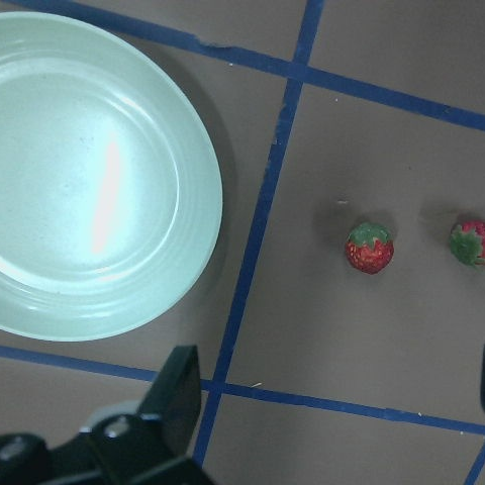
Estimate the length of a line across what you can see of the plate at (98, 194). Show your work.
Real span ≈ 18.7 cm
Edge pixels: (98, 28), (98, 337)
Span in pixels = 337 − 28 = 309 px
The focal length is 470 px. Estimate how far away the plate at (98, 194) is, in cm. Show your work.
Depth = focal length × real span ÷ span in pixels = 470 × 18.7 ÷ 309 = 28.4 cm
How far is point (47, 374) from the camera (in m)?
0.35
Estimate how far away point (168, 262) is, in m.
0.31
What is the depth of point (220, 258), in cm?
32.5
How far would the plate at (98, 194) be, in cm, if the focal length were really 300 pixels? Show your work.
Depth = focal length × real span ÷ span in pixels = 300 × 18.7 ÷ 309 = 18.2 cm
